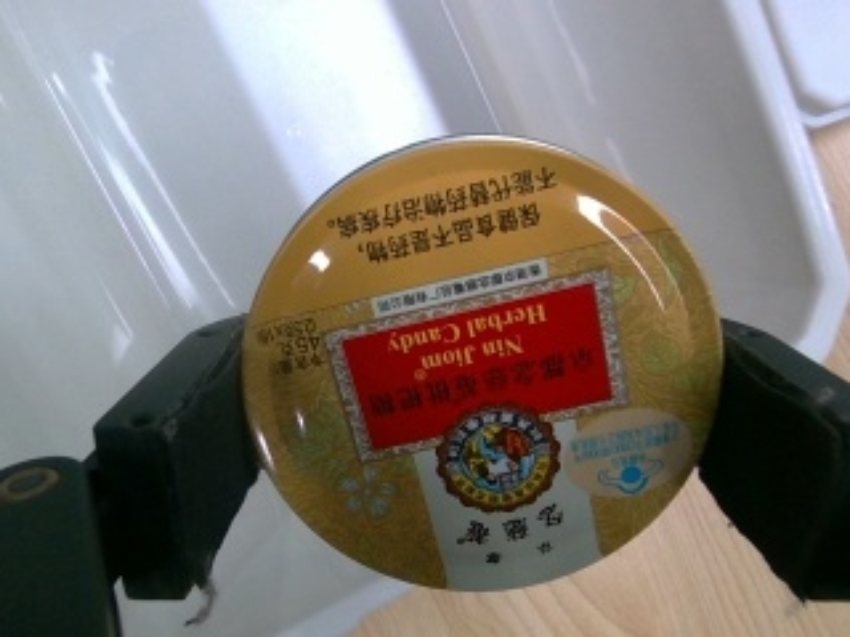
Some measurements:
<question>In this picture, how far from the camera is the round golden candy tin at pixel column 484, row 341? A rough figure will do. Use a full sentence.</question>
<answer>Seen from the camera, the round golden candy tin at pixel column 484, row 341 lies at a depth of 8cm.</answer>
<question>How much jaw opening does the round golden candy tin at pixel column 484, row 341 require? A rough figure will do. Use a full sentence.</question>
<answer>A gripper closing on the round golden candy tin at pixel column 484, row 341 needs an opening of about 6cm.</answer>
